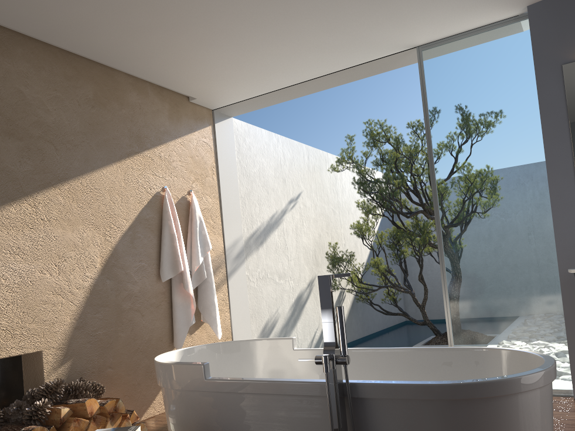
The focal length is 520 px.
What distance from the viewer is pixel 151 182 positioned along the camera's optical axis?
480cm

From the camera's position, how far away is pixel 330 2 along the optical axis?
12.4 feet

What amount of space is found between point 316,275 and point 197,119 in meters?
2.93

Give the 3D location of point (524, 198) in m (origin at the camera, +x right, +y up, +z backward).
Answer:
(1.88, 0.14, -4.13)

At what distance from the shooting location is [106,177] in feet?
14.3

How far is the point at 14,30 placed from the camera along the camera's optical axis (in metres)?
3.84

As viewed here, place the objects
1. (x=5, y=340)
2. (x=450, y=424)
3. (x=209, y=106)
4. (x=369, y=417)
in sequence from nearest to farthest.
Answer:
(x=450, y=424) < (x=369, y=417) < (x=5, y=340) < (x=209, y=106)

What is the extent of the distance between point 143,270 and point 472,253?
2817 millimetres

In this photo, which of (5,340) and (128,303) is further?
(128,303)

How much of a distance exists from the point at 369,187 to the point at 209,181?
7.99 feet

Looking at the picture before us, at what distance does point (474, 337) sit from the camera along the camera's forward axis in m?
4.25

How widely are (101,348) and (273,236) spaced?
2894mm

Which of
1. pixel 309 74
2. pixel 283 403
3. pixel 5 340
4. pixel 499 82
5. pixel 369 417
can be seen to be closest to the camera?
pixel 369 417

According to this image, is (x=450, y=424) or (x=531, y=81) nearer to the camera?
(x=450, y=424)

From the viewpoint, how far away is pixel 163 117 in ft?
16.6

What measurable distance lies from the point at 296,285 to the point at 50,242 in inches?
143

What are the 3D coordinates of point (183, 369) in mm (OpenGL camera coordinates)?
(-520, -766, -2535)

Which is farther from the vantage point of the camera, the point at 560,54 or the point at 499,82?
the point at 499,82

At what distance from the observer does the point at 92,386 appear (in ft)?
12.0

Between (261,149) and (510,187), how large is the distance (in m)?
3.22

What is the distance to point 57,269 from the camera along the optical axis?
381 cm

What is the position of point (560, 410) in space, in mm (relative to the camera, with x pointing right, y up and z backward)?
(1888, -1349, -3499)

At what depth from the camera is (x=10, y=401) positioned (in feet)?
11.7
